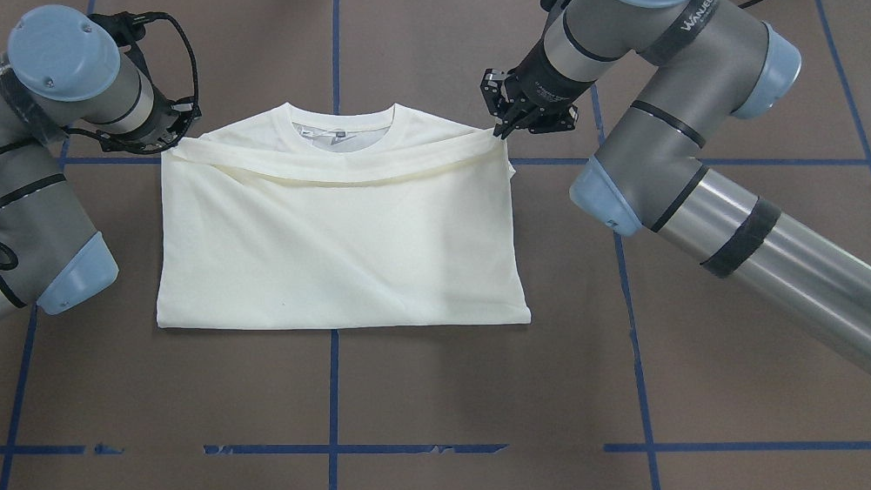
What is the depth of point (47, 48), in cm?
48.8
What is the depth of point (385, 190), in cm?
87.0
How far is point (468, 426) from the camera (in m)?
0.766
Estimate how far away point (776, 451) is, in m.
0.763
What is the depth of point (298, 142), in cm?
90.2
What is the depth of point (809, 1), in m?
1.021
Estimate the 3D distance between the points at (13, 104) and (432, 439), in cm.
58.7
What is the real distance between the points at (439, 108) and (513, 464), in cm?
51.5
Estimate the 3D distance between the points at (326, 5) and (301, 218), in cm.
38.1
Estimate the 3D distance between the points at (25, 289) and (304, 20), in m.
0.638
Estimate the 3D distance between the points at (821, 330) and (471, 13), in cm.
68.5
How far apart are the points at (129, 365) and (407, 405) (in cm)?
36.4
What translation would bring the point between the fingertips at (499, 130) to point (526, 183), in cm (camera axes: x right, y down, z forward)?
5.7, 6.4, 7.1
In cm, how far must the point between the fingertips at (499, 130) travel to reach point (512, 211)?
11.2
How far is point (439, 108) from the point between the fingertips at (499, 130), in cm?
14.1
